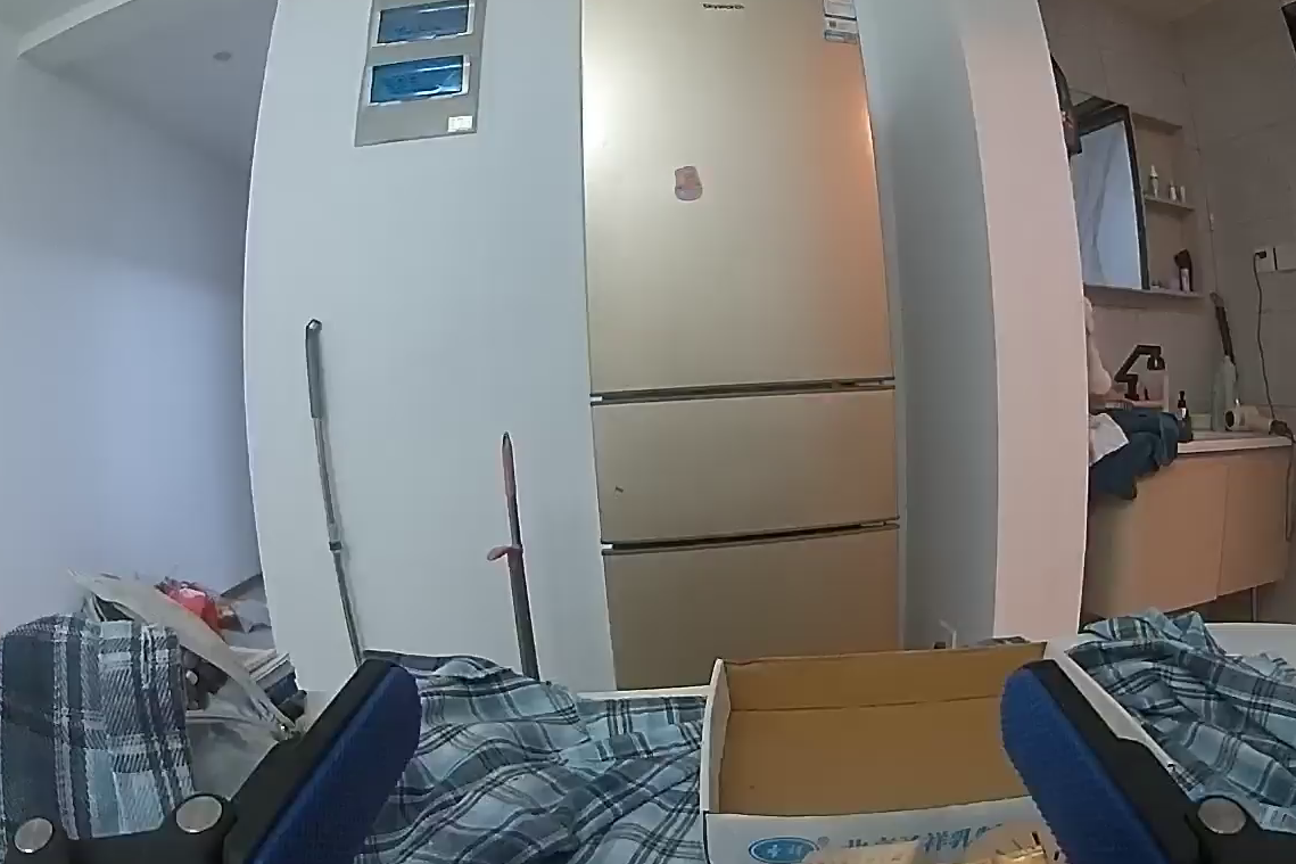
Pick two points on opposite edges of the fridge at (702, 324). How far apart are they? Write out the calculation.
Physical size ~ 52.1 cm
Endpoints: (588, 329), (888, 316)
Size in the image = sqrt((888 - 588)**2 + (329 - 316)**2) = 300 px
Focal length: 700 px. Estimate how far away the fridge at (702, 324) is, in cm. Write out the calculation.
Distance = focal length * physical size / size in the image = 700 * 52.1 / 300 = 121.6 cm
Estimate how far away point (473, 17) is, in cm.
149.9
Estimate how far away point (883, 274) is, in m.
1.190
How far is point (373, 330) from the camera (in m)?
1.551
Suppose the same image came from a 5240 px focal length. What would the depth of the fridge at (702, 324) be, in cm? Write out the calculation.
Distance = focal length * physical size / size in the image = 5240 * 52.1 / 300 = 910.0 cm
